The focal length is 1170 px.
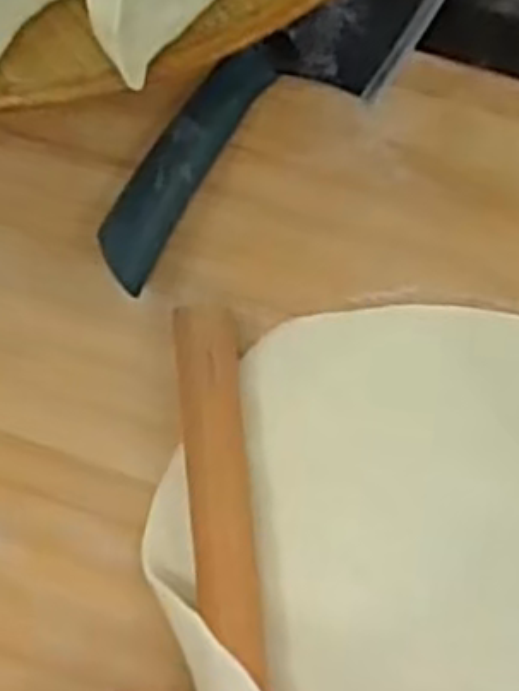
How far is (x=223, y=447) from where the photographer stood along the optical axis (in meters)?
0.485

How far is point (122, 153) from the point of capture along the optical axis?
524 mm

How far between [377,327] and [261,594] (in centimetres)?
12.4

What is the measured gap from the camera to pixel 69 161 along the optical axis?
0.527 metres

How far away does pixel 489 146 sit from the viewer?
50.7cm

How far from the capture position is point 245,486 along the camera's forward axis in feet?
1.591

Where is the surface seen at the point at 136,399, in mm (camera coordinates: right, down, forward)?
(-54, 24, 514)

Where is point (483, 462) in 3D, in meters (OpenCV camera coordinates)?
(0.092, 0.048, 0.480)

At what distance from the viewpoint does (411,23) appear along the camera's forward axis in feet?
1.708

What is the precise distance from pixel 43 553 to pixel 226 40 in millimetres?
230

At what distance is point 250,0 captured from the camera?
0.420 m

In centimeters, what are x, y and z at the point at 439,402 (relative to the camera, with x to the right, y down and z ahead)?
(7.5, 2.4, 48.5)

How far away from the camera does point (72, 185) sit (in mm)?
528

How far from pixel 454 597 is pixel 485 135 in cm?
19.7

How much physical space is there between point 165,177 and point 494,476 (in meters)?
0.186

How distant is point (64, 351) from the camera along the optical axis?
522mm

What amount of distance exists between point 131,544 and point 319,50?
230mm

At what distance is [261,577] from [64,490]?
3.72 inches
